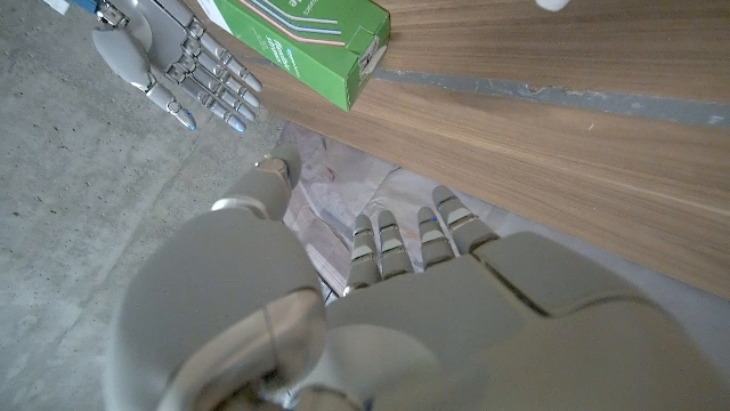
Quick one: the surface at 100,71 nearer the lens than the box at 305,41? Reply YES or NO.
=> NO
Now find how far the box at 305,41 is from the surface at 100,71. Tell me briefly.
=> Approximately 28.1 inches.
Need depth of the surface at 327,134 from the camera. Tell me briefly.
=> Roughly 28.0 inches.
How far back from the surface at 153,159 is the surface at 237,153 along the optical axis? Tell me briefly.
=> 6.2 inches more distance.
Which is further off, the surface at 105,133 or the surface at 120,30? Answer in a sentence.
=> My answer is the surface at 105,133.
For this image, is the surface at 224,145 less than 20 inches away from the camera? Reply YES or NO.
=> NO
